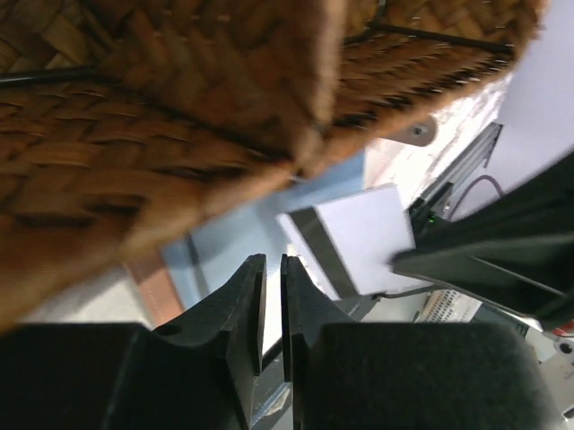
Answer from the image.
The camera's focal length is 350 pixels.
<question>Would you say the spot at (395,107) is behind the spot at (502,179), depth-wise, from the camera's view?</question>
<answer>Nope</answer>
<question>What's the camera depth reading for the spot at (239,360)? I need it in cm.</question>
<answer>Roughly 8.3 cm</answer>
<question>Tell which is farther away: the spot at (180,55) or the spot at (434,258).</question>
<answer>The spot at (434,258)</answer>
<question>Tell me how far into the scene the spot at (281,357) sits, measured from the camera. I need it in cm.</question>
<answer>Roughly 32.1 cm</answer>
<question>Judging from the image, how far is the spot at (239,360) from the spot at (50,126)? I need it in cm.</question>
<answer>Roughly 6.4 cm</answer>
